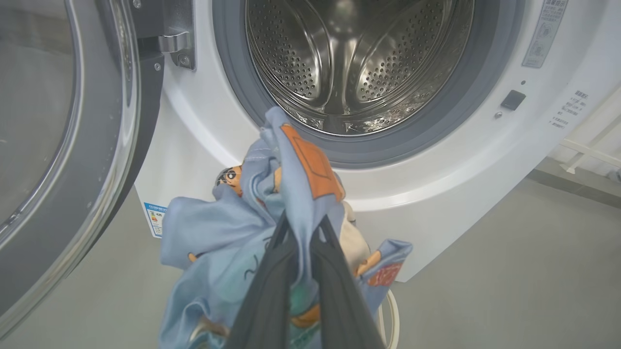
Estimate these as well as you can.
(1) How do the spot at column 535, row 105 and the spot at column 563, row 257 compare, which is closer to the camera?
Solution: the spot at column 535, row 105
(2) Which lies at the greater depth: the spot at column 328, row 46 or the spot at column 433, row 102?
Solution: the spot at column 328, row 46
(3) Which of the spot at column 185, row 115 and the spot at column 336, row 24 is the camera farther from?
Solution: the spot at column 336, row 24
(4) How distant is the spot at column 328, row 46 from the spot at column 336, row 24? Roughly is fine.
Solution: 0.05 meters
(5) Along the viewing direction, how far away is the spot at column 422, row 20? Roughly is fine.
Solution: 0.49 meters
